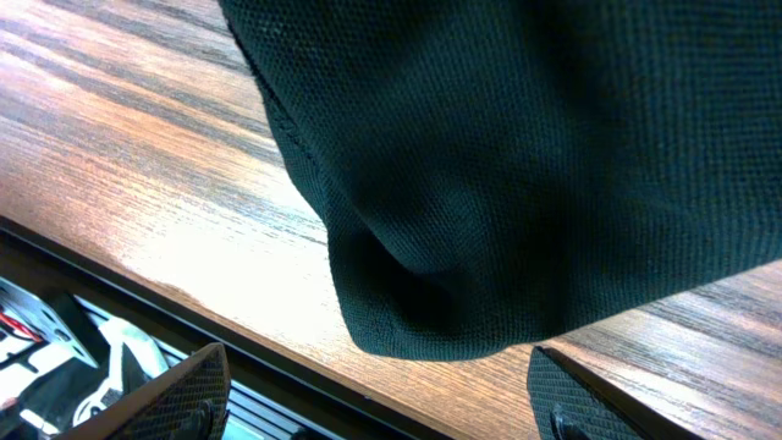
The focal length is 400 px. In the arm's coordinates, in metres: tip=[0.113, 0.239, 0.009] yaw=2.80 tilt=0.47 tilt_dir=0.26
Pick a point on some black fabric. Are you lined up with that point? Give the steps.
Black fabric: at (530, 147)
Spot straight below the gripper: (392, 351)
Error right in the picture: about 0.019 m
Error up in the picture: about 0.052 m
Picture right, in the arm's axes = (cos(yaw), sin(yaw)) = (cos(2.80), sin(2.80)) = (-0.942, 0.335)
Picture up, in the arm's axes = (-sin(yaw), cos(yaw)) = (-0.335, -0.942)
Move = error right * picture right + error up * picture up = 0.019 * (-0.942, 0.335) + 0.052 * (-0.335, -0.942) = (-0.035, -0.043) m
Target = tip + move = (0.113, 0.239) + (-0.035, -0.043) = (0.078, 0.196) m
Length of the move = sqrt((-0.035)^2 + (-0.043)^2) = 0.055 m
Lined up (within 0.02 m)? 0.055 >= 0.02, so no
